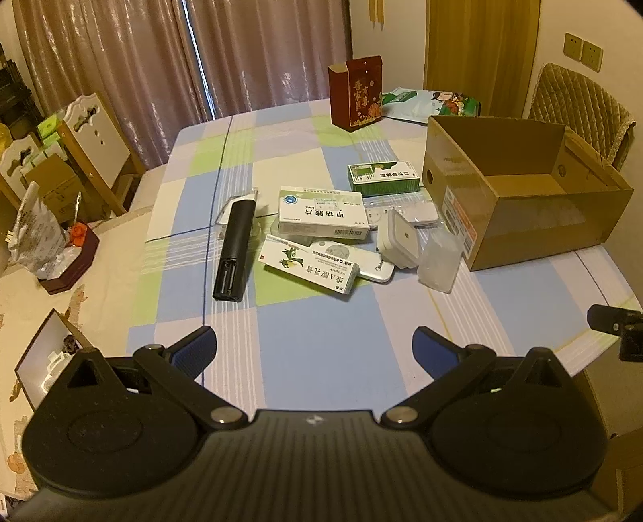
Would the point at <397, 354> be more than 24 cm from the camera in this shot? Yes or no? yes
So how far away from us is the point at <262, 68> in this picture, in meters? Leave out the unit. 1.381
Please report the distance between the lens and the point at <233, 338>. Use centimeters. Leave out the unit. 33.8
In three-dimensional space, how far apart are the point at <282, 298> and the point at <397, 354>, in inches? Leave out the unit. 6.1
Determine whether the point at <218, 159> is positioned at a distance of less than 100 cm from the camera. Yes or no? yes
